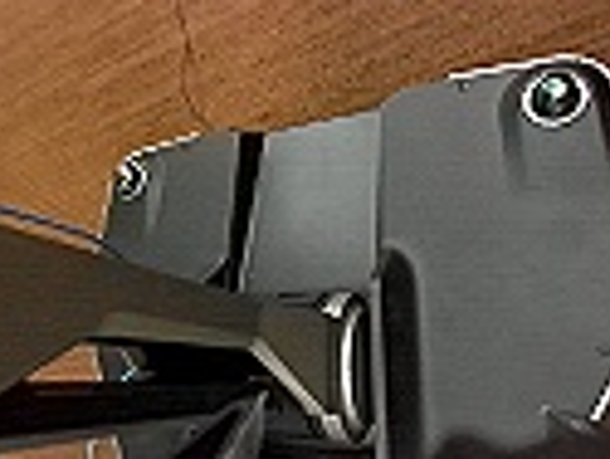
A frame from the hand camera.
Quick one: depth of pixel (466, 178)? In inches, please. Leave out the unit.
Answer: 16.7
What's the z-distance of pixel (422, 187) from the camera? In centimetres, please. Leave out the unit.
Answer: 43.8
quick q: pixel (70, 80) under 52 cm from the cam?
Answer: no
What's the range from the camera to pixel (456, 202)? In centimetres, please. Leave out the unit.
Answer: 41.9
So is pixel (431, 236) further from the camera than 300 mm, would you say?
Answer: yes
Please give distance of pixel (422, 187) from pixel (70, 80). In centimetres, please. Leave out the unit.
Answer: 94.6
